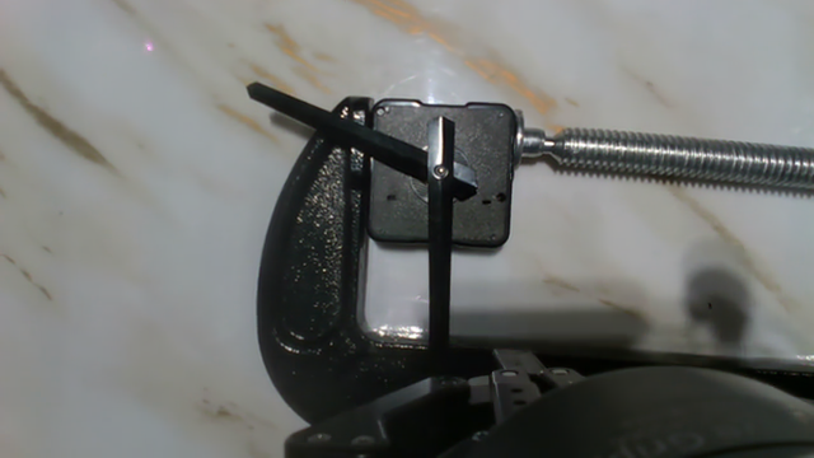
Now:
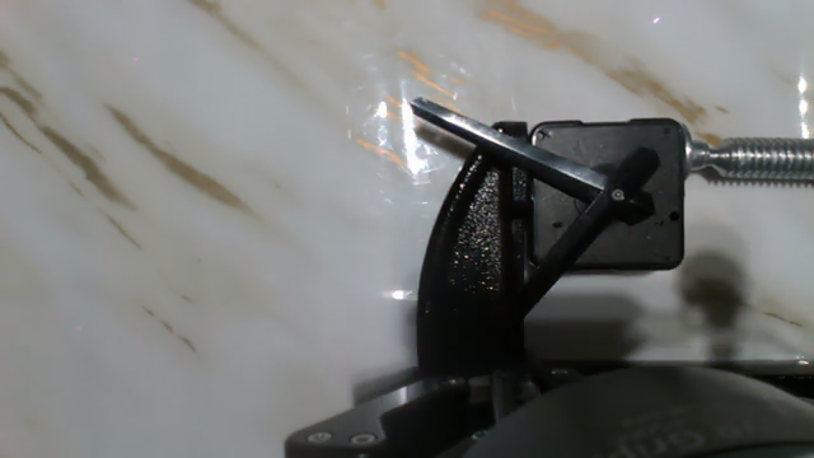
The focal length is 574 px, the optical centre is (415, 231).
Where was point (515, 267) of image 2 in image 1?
[352, 235]
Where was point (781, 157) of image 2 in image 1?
[612, 148]
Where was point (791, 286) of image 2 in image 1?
[629, 277]
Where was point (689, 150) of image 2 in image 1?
[521, 136]
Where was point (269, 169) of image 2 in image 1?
[135, 130]
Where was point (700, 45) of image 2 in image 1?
[554, 39]
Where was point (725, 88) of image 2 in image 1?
[576, 82]
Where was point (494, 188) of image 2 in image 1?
[340, 160]
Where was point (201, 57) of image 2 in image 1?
[79, 19]
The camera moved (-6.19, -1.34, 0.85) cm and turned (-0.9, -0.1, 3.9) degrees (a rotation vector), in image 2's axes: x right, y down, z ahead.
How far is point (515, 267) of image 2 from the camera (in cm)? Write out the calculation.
Match in image 1: (352, 235)
Lens distortion: small
With the camera's turn undone = (352, 235) rotated by (0.9, 0.1, -3.9) degrees = (353, 230)
Parallax in x = 353 - 515 = -162 px
Pixels from centre = 353 - 415 = -62 px
Depth = (focal length * move right - pixels from centre * move ahead) / parallax = (574 * (-6.19) - (-62) * 0.85) / (-162) = (-3553.06 - (-52.7)) / (-162) = -3500.36 / (-162) = 21.6 cm
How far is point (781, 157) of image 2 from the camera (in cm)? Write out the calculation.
Match in image 1: (612, 148)
Lens distortion: small
With the camera's turn undone = (612, 148) rotated by (0.9, 0.1, -3.9) degrees = (607, 125)
Parallax in x = 607 - 781 = -174 px
Pixels from centre = 607 - 415 = 192 px
Depth = (focal length * move right - pixels from centre * move ahead) / parallax = (574 * (-6.19) - 192 * 0.85) / (-174) = (-3553.06 - 163.2) / (-174) = -3716.26 / (-174) = 21.4 cm
